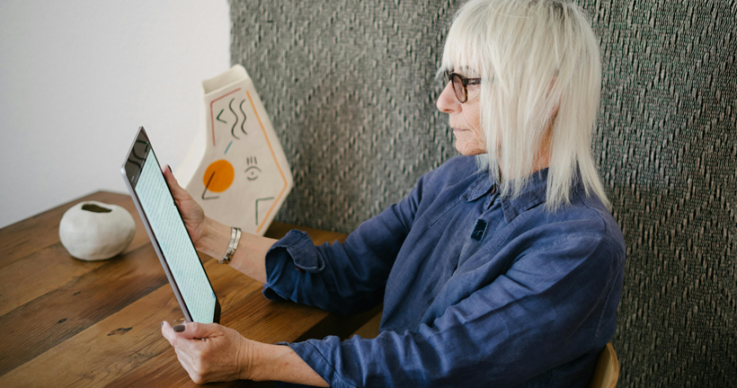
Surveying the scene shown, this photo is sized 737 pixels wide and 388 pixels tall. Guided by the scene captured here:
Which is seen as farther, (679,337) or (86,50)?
(86,50)

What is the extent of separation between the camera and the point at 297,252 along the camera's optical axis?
3.33 feet

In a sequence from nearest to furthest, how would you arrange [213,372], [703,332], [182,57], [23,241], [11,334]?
[213,372] < [11,334] < [703,332] < [23,241] < [182,57]

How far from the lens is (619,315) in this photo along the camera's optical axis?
1.13 meters

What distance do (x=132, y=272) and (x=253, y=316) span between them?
35 centimetres

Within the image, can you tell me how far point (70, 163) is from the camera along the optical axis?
1.94 m

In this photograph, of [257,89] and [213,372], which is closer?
[213,372]

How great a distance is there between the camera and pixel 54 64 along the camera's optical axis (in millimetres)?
1796

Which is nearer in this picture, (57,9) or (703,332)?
(703,332)

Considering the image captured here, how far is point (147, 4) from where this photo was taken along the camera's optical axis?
1.59m

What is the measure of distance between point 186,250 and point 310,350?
0.26 m

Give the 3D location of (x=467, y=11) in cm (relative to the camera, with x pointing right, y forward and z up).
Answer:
(17, 84, 31)

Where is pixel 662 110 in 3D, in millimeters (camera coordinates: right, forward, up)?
(586, 999, 166)

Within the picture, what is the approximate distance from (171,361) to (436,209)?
545 millimetres

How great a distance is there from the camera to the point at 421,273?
0.97m

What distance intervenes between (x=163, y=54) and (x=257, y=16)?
0.44m

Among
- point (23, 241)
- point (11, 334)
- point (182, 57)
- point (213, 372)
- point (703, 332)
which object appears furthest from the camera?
point (182, 57)

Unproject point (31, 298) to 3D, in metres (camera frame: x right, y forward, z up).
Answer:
(-0.69, 1.03, -0.22)

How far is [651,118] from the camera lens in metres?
1.01

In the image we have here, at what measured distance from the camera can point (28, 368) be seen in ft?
2.66

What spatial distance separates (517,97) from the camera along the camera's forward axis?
79 cm

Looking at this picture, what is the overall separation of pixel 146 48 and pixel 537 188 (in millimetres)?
1378

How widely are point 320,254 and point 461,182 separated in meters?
0.33
